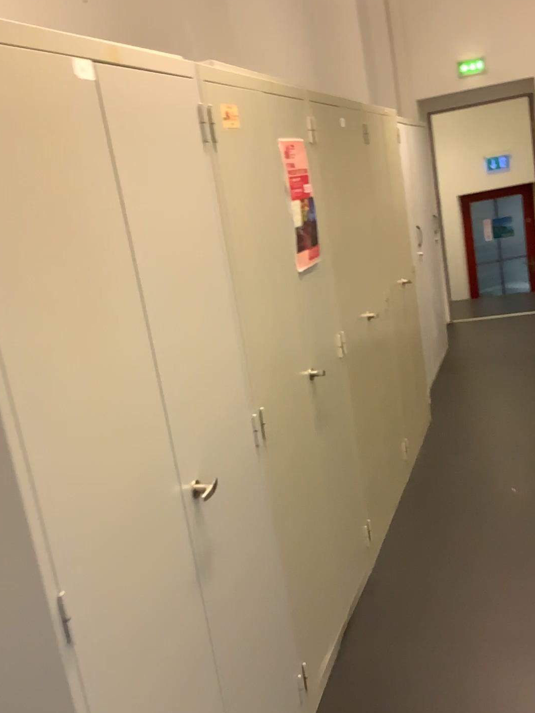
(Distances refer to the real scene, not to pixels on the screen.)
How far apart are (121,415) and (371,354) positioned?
2.30m

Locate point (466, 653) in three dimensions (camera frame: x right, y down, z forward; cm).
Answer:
(65, 97, 261)

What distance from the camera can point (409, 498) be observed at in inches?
156

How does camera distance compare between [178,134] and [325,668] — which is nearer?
[178,134]

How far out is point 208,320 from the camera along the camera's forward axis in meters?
1.99

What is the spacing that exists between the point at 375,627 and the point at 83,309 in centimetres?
189

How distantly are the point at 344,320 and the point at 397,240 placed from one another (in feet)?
6.12

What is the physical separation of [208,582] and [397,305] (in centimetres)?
296

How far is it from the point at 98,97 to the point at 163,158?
0.28 meters

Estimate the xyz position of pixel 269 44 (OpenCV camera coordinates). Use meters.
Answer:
(0.01, -1.68, 4.45)

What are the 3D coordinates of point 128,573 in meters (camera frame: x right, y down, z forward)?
(-0.26, 0.41, 1.52)

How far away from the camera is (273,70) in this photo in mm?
4525

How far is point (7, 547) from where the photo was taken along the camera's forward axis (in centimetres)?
124

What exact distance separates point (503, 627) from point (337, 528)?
25.8 inches

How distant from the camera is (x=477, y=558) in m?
3.21

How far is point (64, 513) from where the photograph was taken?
1.34 m

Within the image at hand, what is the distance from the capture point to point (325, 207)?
3.18 metres

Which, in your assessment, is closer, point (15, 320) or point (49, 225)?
point (15, 320)

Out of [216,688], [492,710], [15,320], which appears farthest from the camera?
[492,710]

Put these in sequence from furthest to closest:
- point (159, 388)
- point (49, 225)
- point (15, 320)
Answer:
point (159, 388) → point (49, 225) → point (15, 320)

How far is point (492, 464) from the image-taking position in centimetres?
418

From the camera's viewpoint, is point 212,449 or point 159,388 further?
point 212,449

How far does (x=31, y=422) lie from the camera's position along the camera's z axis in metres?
1.29
